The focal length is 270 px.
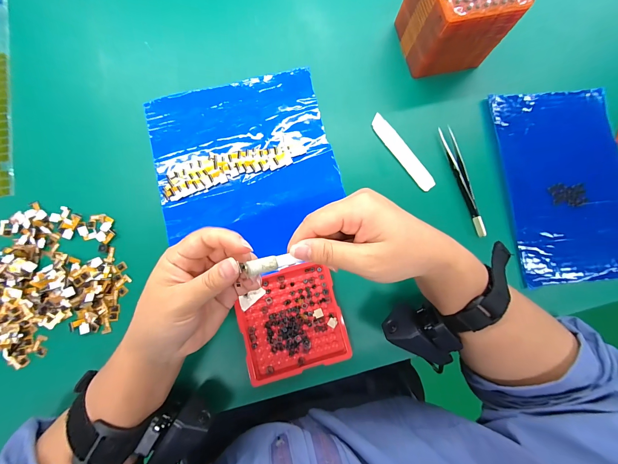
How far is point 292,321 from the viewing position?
10.86 inches

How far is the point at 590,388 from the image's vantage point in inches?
8.70

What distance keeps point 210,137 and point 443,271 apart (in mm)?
275

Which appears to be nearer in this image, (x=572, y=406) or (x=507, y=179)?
(x=572, y=406)

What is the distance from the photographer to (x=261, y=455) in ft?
0.780

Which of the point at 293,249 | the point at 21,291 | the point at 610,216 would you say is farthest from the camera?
the point at 610,216

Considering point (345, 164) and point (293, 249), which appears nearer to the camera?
point (293, 249)

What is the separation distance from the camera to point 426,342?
0.226m

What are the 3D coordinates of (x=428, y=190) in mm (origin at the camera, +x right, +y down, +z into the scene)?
(133, -46, 307)

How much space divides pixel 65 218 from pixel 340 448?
1.136 ft

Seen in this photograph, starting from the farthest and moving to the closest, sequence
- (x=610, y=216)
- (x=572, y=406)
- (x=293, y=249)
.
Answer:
(x=610, y=216) → (x=572, y=406) → (x=293, y=249)

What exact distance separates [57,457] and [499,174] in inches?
18.54

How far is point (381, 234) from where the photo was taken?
0.185 meters

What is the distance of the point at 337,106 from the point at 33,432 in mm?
410

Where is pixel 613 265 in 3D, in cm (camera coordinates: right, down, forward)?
(33.9, 3.7, 30.5)

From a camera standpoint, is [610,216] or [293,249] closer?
[293,249]

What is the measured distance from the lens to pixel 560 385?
0.216m

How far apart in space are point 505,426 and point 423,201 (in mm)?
215

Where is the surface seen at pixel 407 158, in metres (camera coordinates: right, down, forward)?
(0.112, -0.083, 0.311)

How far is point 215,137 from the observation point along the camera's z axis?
0.313 meters

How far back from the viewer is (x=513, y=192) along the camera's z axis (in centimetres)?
30.3

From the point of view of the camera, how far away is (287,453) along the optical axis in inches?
9.10

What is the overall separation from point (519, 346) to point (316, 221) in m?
0.192
